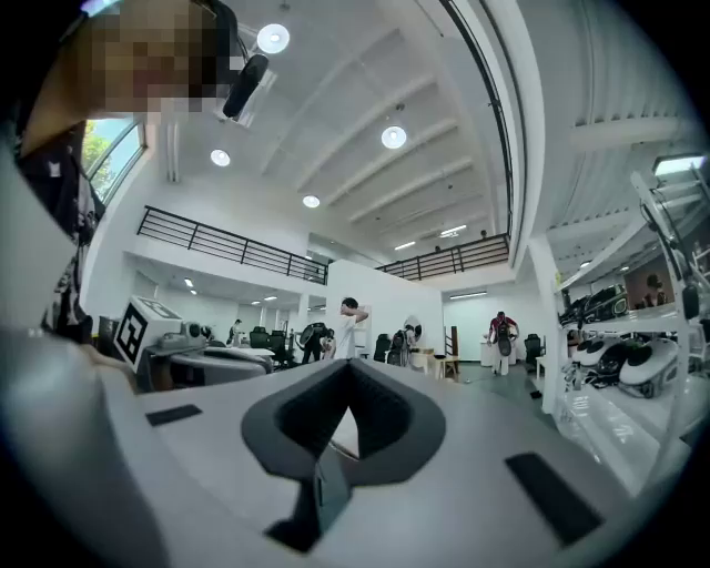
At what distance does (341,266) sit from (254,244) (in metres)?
2.964

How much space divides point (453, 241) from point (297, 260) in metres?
7.168

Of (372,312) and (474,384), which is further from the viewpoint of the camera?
(372,312)

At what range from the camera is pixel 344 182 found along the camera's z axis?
18.431 feet

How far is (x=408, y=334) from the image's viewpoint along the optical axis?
3.044 m

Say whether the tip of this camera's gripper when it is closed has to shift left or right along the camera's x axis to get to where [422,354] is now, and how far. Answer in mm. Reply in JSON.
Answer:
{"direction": "right", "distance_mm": 1379}

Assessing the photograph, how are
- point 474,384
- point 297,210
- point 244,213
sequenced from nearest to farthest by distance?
point 474,384
point 244,213
point 297,210

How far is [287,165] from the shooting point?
4.880 metres

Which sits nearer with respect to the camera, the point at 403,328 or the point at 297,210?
the point at 403,328

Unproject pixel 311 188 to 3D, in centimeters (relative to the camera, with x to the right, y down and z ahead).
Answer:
(-160.2, -348.1, 583.7)

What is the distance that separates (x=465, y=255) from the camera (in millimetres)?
4586

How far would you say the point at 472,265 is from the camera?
14.464 feet

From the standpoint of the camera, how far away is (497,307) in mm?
4305

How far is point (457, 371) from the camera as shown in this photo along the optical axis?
13.101 ft

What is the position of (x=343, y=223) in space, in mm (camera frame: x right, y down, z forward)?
(-441, -2523, 7377)

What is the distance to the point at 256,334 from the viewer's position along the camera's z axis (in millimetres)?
3970

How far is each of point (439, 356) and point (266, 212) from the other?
21.240 feet

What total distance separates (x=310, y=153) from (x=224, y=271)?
4.356 meters

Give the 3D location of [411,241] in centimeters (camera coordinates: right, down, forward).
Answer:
(293.8, -190.5, 808.9)

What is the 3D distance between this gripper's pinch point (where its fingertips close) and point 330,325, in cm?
569.6

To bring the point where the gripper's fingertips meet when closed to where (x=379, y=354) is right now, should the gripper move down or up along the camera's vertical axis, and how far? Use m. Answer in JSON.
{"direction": "down", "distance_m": 1.788}

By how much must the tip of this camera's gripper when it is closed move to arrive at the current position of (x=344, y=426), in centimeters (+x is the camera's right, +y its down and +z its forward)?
(-4.0, 75.2, 62.6)

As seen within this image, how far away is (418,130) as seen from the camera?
3614 mm

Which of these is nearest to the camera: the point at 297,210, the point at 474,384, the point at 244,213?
the point at 474,384

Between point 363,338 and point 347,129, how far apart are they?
5.975m

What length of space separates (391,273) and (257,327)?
16.250ft
